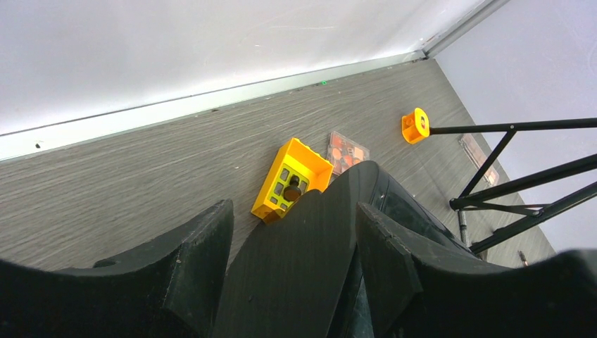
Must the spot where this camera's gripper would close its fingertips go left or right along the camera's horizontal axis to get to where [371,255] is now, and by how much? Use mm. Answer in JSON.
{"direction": "right", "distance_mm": 31}

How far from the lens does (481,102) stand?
2.516 ft

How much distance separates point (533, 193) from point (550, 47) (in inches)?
13.48

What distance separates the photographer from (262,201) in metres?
0.319

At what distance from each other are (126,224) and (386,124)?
0.435 m

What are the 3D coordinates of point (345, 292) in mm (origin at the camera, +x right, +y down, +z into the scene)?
(23, 58, 146)

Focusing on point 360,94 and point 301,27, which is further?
point 360,94

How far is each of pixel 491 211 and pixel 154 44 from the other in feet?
2.253

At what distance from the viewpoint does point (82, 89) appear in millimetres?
255

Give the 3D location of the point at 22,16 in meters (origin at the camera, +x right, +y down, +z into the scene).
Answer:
(-0.161, -0.090, 0.177)

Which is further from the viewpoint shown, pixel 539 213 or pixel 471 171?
pixel 471 171

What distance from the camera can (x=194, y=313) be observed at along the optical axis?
0.095m

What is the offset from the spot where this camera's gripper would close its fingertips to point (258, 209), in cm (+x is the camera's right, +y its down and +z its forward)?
(-3.9, 2.3, 17.1)

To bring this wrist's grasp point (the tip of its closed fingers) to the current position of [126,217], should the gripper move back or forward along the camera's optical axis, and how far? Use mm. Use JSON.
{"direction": "forward", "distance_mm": 112}

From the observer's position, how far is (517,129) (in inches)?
18.14

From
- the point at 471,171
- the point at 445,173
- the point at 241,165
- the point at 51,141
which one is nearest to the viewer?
the point at 51,141

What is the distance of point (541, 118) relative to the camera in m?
0.696

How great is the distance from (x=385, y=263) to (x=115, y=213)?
24.4 cm

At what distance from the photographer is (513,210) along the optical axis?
0.422 meters

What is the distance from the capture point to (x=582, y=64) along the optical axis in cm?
62.4

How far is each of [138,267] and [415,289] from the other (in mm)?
65

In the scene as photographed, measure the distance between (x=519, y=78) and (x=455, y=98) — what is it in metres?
0.137

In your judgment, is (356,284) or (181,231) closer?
(181,231)

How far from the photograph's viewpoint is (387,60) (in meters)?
0.670

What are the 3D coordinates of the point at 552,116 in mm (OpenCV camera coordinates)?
(577, -123, 683)

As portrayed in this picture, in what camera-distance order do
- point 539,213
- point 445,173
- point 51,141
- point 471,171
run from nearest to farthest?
1. point 51,141
2. point 539,213
3. point 445,173
4. point 471,171

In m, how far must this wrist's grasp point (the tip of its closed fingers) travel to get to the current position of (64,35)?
0.196
